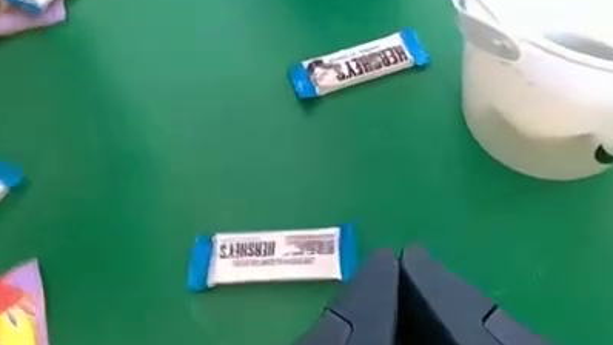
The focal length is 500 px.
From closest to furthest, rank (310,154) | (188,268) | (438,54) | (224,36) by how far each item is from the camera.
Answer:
(188,268), (310,154), (438,54), (224,36)

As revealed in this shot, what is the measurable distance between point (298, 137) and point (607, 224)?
0.192 metres

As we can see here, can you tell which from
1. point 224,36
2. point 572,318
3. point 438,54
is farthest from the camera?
point 224,36

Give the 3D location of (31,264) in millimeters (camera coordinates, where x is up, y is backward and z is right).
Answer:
(-52, -294, -154)

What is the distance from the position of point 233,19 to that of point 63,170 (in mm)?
161

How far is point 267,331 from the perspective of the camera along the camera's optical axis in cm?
26.2

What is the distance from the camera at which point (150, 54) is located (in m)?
0.375

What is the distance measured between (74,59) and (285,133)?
173 mm

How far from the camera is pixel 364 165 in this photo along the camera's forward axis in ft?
1.009

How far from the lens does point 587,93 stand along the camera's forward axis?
20.6 cm

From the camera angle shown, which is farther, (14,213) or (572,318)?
(14,213)

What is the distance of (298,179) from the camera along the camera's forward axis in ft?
1.008

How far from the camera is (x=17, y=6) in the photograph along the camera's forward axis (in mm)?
405

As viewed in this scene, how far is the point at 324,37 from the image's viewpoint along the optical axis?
14.44 inches

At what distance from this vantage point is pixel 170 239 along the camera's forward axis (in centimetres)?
29.6

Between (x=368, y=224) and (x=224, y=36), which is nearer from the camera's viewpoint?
(x=368, y=224)

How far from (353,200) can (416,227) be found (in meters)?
0.040

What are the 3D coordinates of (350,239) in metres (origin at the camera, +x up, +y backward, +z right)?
(-0.037, -0.278, 0.025)

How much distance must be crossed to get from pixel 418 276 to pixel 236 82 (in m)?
0.288

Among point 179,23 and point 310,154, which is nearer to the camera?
point 310,154

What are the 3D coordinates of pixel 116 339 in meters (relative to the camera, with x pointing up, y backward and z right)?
(-0.088, -0.269, -0.099)

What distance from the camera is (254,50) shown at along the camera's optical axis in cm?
36.7

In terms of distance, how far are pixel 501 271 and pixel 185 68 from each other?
0.251 meters
